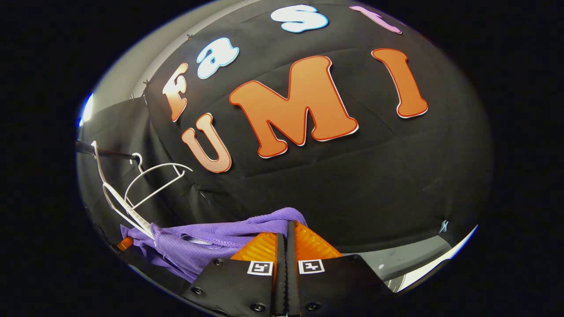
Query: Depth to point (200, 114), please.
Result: 510 millimetres
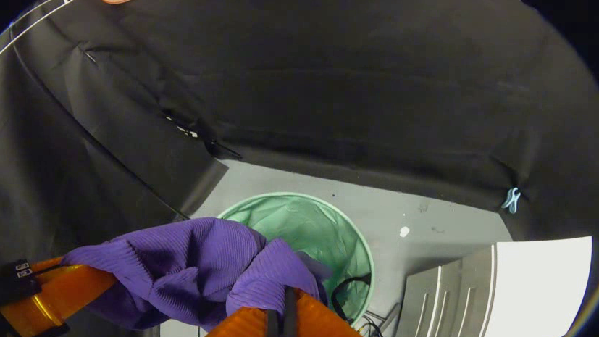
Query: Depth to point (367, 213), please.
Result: 879 millimetres
